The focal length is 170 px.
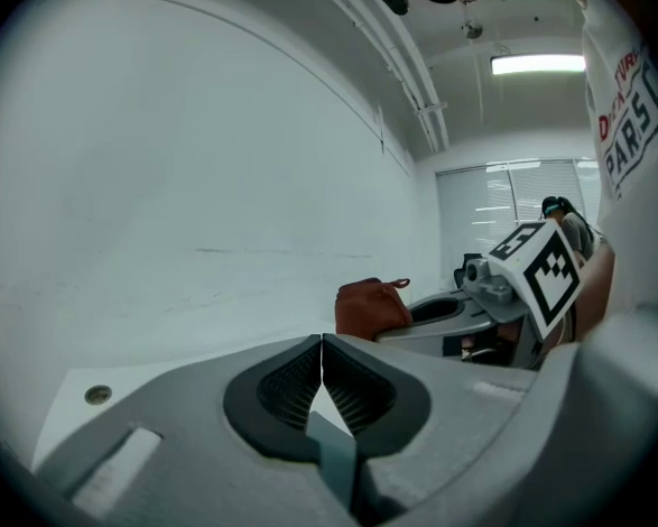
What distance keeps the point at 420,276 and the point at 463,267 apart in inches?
31.34

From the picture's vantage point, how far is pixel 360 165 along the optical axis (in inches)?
41.43

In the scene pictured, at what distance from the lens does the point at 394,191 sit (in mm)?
1510

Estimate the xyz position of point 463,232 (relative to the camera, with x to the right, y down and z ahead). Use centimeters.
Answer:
(192.4, -41.5, 202.9)

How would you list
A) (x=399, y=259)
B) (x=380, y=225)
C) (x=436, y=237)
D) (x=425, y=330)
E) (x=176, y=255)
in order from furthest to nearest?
(x=436, y=237), (x=399, y=259), (x=380, y=225), (x=176, y=255), (x=425, y=330)

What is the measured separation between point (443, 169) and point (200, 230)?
10.108 feet

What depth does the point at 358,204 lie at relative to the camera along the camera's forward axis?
1023mm

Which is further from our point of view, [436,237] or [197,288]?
[436,237]

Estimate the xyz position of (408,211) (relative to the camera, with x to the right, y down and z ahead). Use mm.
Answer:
(950, -612, 1850)

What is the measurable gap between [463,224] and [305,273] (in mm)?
2484

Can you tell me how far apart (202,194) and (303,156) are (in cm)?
47.7

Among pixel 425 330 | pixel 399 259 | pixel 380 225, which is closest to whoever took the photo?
pixel 425 330

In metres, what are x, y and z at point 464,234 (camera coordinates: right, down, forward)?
(1.932, -0.381, 2.018)

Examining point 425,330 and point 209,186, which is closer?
point 425,330

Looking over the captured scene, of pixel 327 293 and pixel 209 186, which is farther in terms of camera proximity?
pixel 327 293

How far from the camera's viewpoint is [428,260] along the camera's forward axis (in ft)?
7.54

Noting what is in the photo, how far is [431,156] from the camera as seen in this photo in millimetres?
2229

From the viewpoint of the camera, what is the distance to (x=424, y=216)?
233.6 centimetres

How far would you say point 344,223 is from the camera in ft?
3.00

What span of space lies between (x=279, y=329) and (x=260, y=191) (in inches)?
20.46

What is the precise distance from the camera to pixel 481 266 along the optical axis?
5.09 inches

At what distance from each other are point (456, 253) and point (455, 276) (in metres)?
0.83

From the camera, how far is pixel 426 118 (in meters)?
1.49
